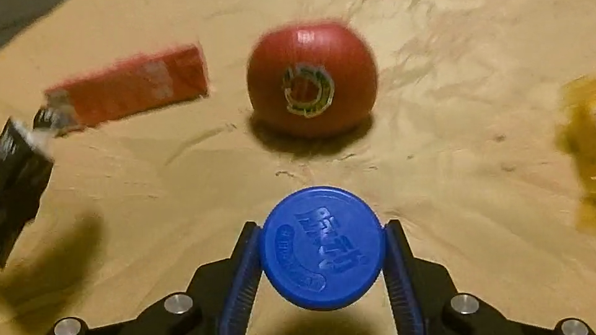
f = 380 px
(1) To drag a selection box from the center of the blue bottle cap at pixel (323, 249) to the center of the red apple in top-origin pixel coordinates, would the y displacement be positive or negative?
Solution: Negative.
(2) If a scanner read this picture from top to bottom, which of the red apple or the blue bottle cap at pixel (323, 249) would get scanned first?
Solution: The red apple.
